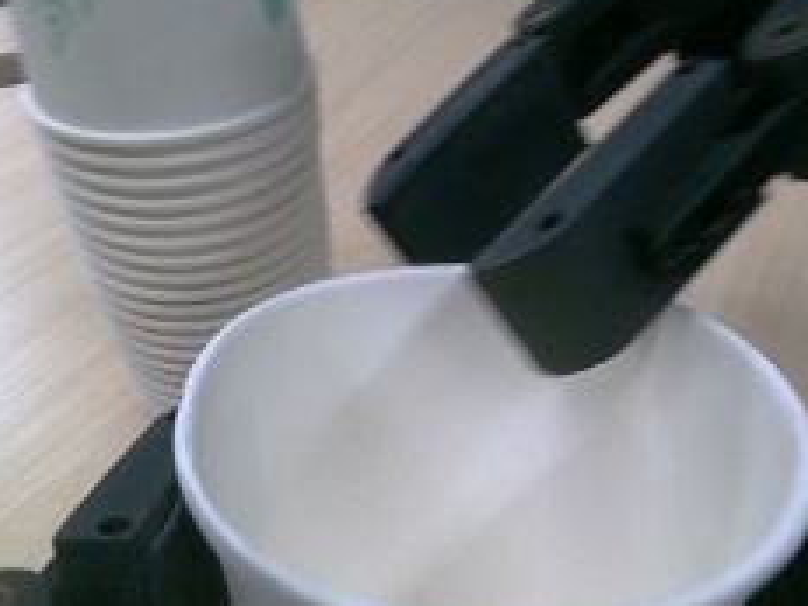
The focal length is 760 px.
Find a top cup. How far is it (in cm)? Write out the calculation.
Location: (159, 54)
Edges: (22, 54), (306, 54)
Size in pixels = 306 − 22 = 284 px
Real size ≈ 6.3 cm
Distance from the camera = focal length × real size / size in pixels = 760 × 6.3 / 284 = 16.9 cm
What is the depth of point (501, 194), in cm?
13.2
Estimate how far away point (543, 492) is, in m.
0.109
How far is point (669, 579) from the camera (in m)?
0.092
